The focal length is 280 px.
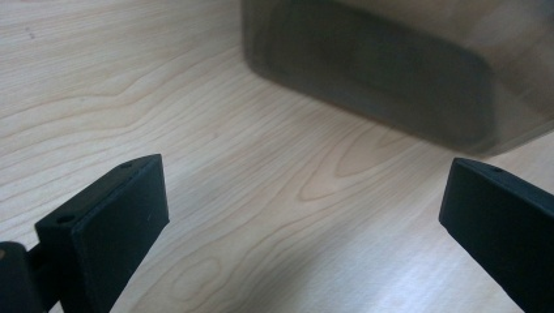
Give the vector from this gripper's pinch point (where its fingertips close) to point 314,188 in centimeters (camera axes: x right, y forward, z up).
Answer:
(1.1, 4.9, -1.2)

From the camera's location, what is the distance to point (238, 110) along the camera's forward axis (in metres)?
0.180

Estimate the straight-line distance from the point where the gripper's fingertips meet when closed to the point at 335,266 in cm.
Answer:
5.9

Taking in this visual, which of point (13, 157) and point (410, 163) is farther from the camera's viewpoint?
point (410, 163)

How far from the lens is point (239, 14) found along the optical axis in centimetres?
22.6

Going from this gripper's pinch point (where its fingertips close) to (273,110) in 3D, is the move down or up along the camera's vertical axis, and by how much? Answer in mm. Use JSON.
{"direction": "up", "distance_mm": 36}

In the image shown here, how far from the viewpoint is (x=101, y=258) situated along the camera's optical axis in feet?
0.195

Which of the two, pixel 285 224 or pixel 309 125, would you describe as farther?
pixel 309 125

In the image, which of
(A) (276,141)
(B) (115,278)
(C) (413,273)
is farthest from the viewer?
(A) (276,141)

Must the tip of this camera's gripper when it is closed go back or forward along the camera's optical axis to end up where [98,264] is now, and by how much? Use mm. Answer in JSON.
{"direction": "back", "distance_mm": 54}

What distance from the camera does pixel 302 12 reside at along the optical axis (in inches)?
9.42

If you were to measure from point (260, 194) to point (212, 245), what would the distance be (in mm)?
36

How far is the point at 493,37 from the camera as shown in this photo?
0.868ft

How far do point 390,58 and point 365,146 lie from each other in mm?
93

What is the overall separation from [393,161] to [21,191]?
0.670ft

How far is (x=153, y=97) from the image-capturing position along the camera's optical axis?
175mm

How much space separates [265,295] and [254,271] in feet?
0.039

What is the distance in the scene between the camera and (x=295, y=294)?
13.2 cm

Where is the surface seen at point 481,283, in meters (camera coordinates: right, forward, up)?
(0.107, 0.146, -0.067)

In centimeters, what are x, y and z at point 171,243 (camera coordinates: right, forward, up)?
(-5.0, 13.7, -4.3)

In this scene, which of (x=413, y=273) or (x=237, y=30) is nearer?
(x=413, y=273)

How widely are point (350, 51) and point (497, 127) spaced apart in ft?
0.401

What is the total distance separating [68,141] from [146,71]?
64 mm

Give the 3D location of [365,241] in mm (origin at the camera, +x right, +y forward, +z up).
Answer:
(47, 148, -45)

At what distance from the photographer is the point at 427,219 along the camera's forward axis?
160mm

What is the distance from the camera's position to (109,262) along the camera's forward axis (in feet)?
0.202

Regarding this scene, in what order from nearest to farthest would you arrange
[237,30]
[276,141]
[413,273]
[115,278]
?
[115,278] < [413,273] < [276,141] < [237,30]
